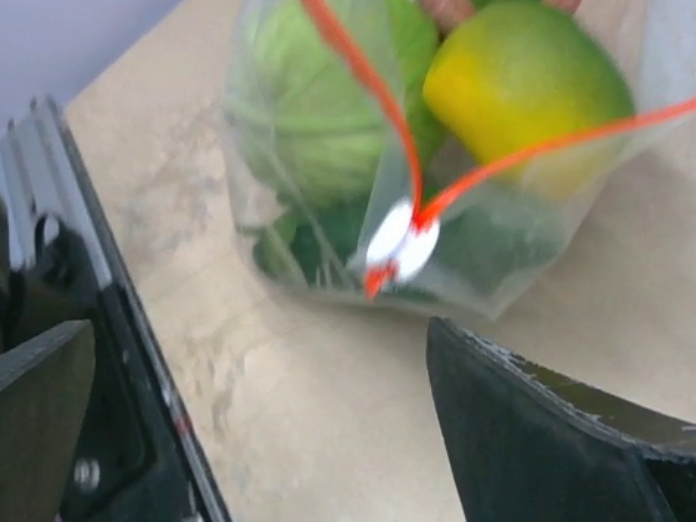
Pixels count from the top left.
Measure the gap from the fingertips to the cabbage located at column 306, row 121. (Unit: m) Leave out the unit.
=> 0.12
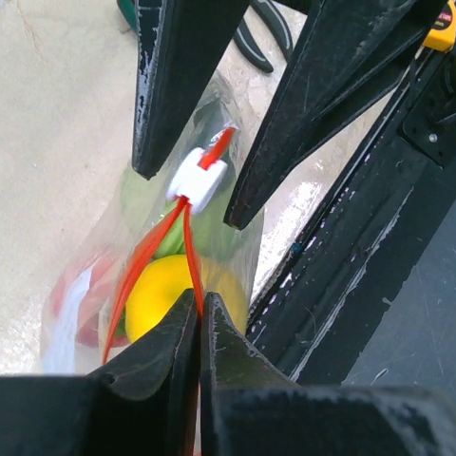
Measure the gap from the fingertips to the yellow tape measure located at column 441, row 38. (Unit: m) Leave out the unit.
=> 0.45
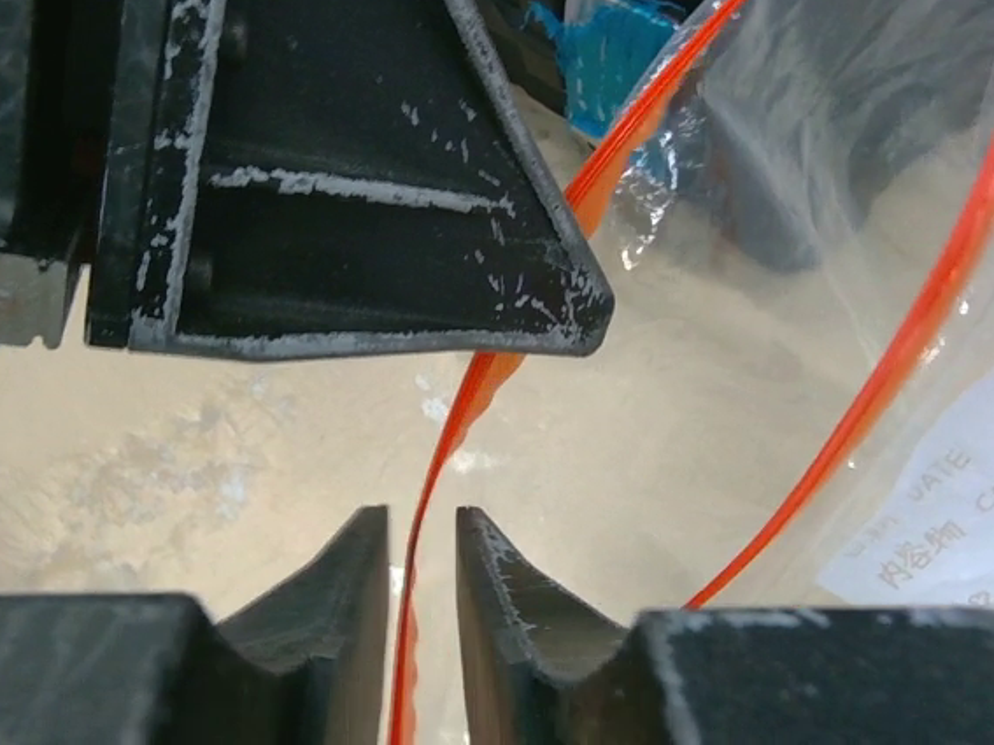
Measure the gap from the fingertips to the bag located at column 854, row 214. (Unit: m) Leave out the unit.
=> 0.34
